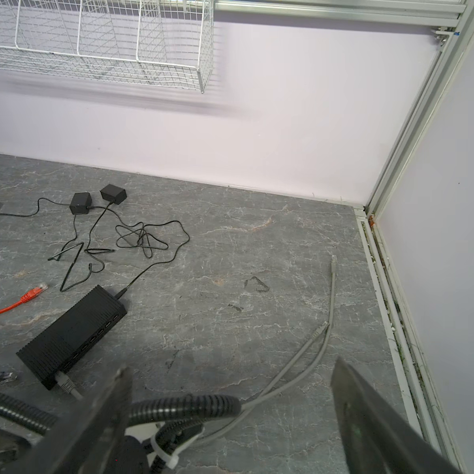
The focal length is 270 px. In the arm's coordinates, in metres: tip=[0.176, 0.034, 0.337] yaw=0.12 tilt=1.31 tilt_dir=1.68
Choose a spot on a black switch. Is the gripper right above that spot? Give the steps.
Black switch: pixel (72, 334)
Going straight down, the gripper lands: below the image
Error right in the image ≈ -0.229 m
Error up in the image ≈ 0.167 m
Image right, in the arm's axes = (cos(yaw), sin(yaw)) = (cos(0.12), sin(0.12)) = (0.993, 0.120)
Image up, in the arm's axes = (-sin(yaw), cos(yaw)) = (-0.120, 0.993)
Move = error right × image right + error up × image up = -0.229 × (0.993, 0.120) + 0.167 × (-0.120, 0.993) = (-0.247, 0.138) m
Target = tip + move = (0.176, 0.034) + (-0.247, 0.138) = (-0.071, 0.172) m
Distance to move = √((-0.247)² + 0.138²) = 0.283 m
Lined up (within 0.02 m)? 0.283 ≥ 0.02, so no
